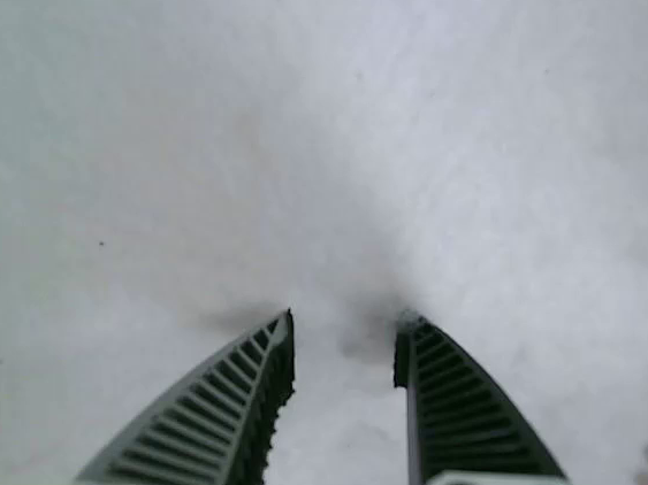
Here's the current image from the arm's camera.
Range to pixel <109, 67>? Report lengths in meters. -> about 0.104m
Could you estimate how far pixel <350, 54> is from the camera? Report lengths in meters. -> about 0.106m
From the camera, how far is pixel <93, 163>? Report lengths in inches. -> about 4.3in
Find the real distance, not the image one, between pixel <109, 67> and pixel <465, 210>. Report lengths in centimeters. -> about 8.1cm
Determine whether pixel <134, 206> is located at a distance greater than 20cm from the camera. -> no
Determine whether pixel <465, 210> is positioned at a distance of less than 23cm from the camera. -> yes
